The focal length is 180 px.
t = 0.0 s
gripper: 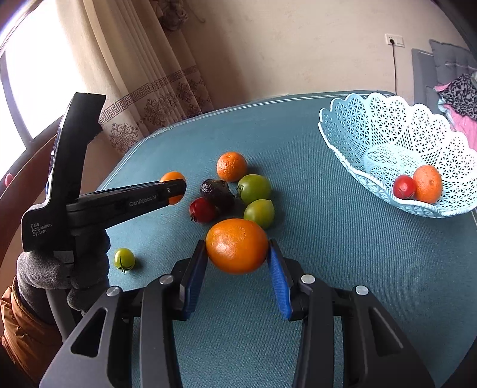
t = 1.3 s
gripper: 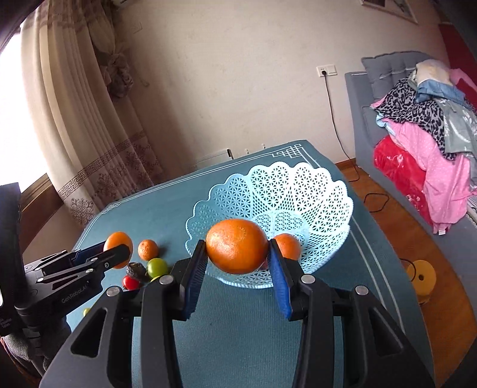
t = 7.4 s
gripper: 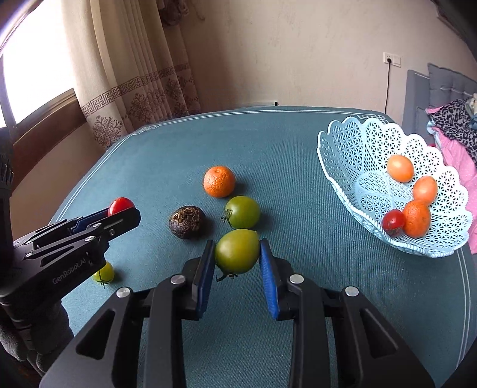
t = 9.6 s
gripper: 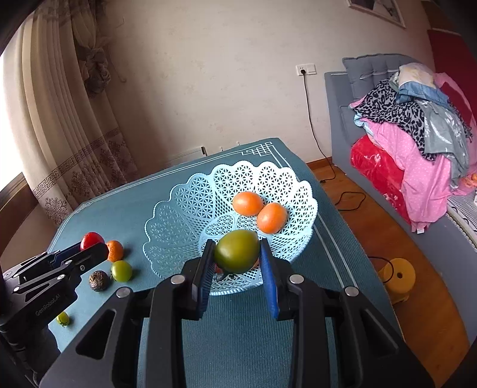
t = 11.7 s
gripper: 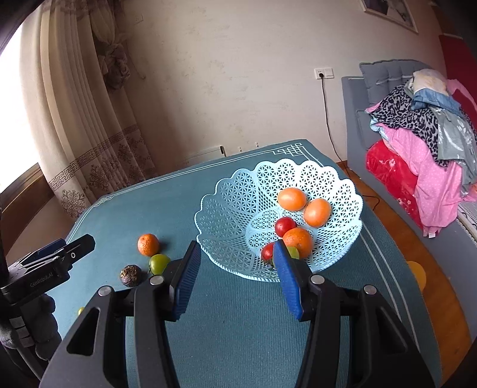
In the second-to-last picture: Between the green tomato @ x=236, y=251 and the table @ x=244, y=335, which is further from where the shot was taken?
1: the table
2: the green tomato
1
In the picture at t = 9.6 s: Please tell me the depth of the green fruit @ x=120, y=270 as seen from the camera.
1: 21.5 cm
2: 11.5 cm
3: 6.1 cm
1
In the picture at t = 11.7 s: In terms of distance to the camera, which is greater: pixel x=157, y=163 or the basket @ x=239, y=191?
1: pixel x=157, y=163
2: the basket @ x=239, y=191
1
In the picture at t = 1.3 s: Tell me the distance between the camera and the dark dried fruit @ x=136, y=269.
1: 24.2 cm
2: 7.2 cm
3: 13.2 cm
1
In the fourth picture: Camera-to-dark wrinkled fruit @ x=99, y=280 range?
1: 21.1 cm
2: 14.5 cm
1
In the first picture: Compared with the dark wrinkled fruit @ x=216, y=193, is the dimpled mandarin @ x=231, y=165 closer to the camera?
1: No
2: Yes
1
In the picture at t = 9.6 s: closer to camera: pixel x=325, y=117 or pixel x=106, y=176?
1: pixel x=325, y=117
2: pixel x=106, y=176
2
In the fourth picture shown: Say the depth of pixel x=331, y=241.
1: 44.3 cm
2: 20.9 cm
2
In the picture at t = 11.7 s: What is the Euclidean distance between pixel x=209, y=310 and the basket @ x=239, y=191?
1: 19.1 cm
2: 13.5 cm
1
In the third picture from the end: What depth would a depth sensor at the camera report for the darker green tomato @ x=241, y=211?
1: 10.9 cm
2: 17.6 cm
2
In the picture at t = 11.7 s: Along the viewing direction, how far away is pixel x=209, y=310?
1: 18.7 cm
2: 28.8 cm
1
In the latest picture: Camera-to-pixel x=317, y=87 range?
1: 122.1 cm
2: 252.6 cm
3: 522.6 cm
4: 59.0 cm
1
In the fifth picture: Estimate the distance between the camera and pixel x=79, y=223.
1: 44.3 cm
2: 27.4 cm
1
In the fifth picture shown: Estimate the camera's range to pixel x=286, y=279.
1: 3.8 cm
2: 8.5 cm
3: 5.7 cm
2
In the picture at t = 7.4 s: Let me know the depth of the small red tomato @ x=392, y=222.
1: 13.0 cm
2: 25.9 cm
1
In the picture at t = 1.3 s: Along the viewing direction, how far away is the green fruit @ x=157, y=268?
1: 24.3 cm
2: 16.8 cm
1
